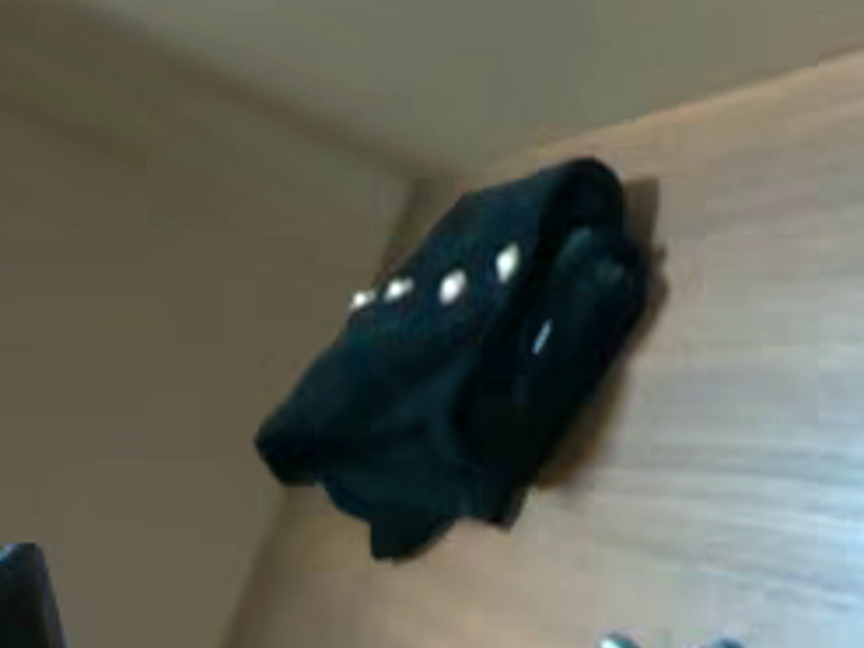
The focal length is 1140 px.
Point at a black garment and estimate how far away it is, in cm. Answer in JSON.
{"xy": [421, 422], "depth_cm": 71.0}
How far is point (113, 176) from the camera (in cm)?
102.6
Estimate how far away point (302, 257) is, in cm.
109.3
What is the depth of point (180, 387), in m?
1.03
